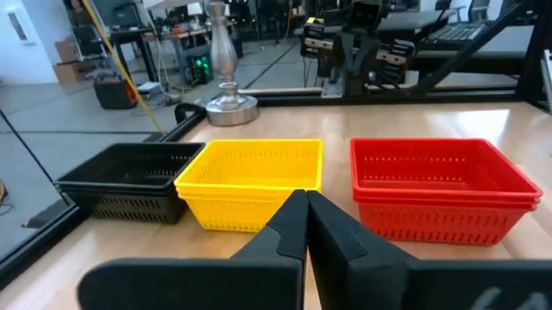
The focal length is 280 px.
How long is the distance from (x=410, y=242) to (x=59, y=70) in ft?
20.002

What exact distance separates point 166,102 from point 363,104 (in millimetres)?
3492

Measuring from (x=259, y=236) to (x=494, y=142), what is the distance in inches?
20.53

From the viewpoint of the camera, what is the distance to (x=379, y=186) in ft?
1.141

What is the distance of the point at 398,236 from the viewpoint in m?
0.281

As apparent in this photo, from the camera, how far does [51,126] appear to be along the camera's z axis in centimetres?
329.2

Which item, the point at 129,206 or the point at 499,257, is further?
the point at 129,206

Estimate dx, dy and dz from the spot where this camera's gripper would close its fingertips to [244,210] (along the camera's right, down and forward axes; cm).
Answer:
(-4.5, 3.7, 18.3)

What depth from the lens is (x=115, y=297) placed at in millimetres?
36

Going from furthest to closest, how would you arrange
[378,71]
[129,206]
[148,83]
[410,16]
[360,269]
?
[148,83] → [410,16] → [378,71] → [129,206] → [360,269]

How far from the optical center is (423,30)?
34.17 inches

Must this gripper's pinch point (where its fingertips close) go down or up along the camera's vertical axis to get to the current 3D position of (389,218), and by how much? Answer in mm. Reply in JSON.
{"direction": "down", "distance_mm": 39}

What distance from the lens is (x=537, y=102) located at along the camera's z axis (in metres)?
0.569

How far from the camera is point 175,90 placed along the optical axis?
409.2 centimetres

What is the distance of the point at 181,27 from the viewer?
12.089 ft

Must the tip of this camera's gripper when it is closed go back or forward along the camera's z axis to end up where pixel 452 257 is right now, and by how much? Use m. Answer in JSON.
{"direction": "forward", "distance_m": 0.152}

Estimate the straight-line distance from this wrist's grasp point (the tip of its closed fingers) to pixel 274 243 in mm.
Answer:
45

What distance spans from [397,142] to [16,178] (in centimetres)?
293.9

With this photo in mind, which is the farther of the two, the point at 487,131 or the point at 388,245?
the point at 487,131

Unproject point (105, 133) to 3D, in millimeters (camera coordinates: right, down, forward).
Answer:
(-1808, -246, 2906)

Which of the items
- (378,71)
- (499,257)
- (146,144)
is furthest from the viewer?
(378,71)

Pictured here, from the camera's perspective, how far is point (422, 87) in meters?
0.640

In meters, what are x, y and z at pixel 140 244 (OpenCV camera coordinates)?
(-0.157, 0.099, 0.316)

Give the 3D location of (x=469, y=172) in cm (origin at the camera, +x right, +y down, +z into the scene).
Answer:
(22.6, 1.8, 32.6)

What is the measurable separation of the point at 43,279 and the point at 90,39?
510.4 cm

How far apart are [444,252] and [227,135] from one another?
0.434 metres

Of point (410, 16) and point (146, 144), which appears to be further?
point (410, 16)
